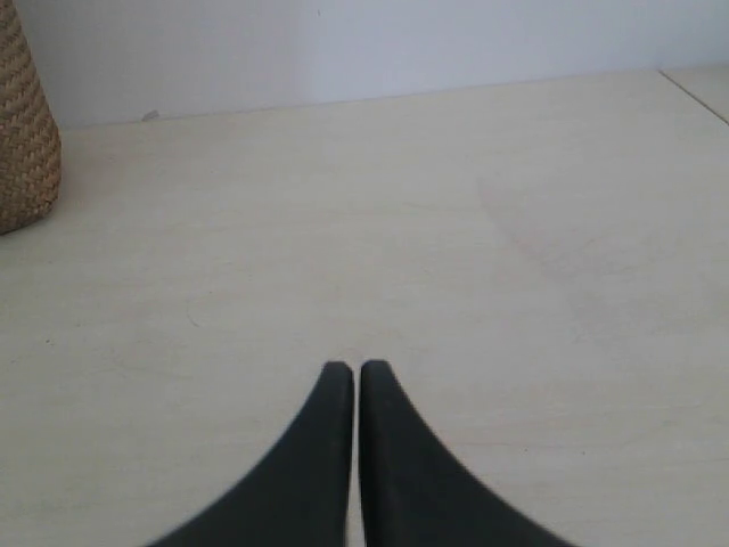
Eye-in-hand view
The basket located at 24,138 and the point at 465,375: distance? Give it in centimetres. No need to be exact.
=> 41
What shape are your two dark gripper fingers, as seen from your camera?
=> Long and tapered
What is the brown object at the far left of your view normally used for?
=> It is normally used for holding or storing things.
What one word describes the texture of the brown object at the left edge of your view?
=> Woven
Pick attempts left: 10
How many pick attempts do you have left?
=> 10 pick attempts
